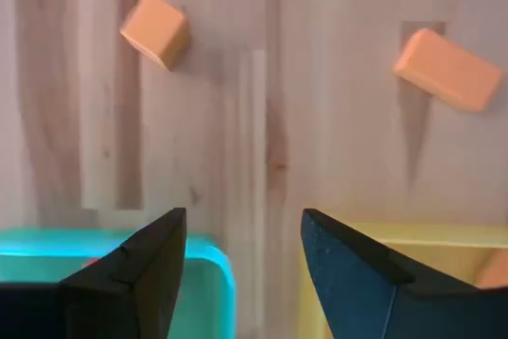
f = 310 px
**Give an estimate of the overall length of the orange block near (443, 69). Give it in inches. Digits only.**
2.6

